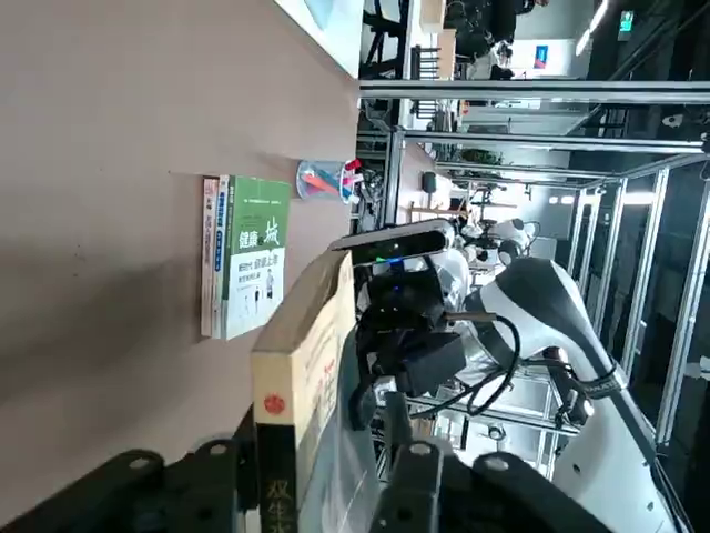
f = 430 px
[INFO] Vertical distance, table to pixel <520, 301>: 43 centimetres
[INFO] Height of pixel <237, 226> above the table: 4 centimetres
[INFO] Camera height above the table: 38 centimetres
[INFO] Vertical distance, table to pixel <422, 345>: 34 centimetres
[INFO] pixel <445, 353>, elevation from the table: 36 centimetres
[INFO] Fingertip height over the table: 34 centimetres
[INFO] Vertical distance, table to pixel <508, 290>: 42 centimetres
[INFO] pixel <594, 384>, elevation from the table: 53 centimetres
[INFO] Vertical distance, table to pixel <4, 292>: 0 centimetres
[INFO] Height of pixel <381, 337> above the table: 31 centimetres
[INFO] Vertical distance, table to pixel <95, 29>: 0 centimetres
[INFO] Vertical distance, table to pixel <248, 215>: 4 centimetres
